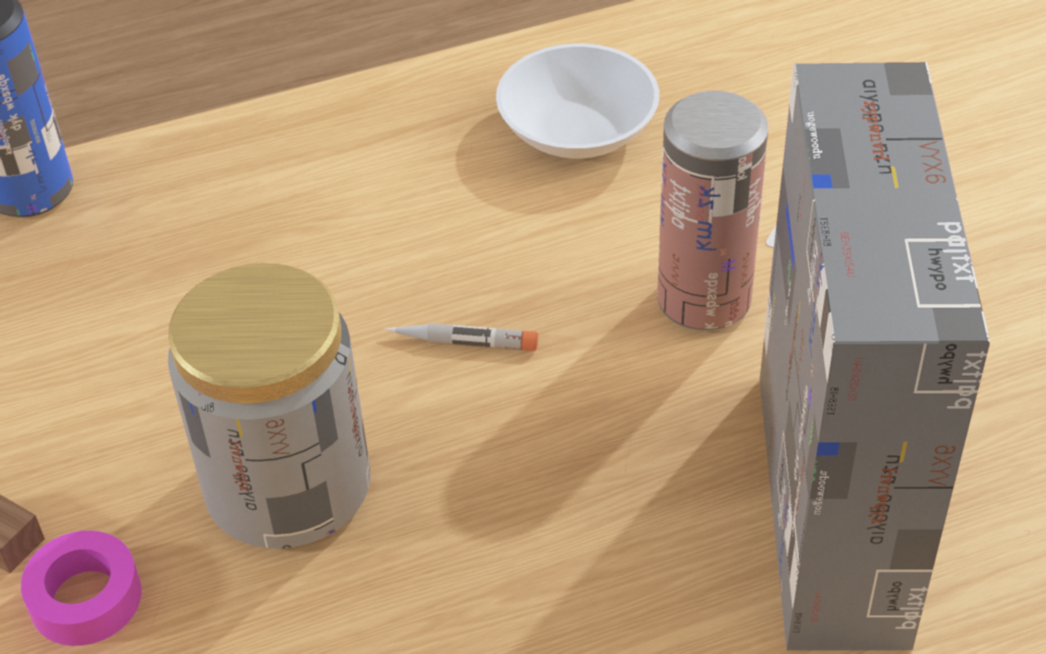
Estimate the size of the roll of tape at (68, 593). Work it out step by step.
Real size: about 5.4 cm
Edges: (28, 611), (135, 565)
Size in the image = sqrt((135 - 28)^2 + (611 - 565)^2) = 116 px
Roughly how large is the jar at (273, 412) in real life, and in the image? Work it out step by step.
Real size: about 14.4 cm
Edges: (237, 266), (307, 544)
Size in the image = sqrt((307 - 237)^2 + (544 - 266)^2) = 287 px
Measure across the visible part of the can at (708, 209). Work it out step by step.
Real size: about 5.2 cm
Edges: (660, 208), (759, 212)
Size in the image = sqrt((759 - 660)^2 + (212 - 208)^2) = 99 px
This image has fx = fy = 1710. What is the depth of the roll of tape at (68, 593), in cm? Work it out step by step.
Distance = focal length * real size / size in the image = 1710 * 5.4 / 116 = 79.6 cm
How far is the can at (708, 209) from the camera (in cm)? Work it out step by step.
Distance = focal length * real size / size in the image = 1710 * 5.2 / 99 = 89.8 cm
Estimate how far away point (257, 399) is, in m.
0.775
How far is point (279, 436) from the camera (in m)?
0.791
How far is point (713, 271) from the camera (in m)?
0.911
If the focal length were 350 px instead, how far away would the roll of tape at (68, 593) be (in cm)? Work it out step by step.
Distance = focal length * real size / size in the image = 350 * 5.4 / 116 = 16.3 cm
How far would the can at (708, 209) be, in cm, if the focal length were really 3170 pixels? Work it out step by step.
Distance = focal length * real size / size in the image = 3170 * 5.2 / 99 = 166.5 cm
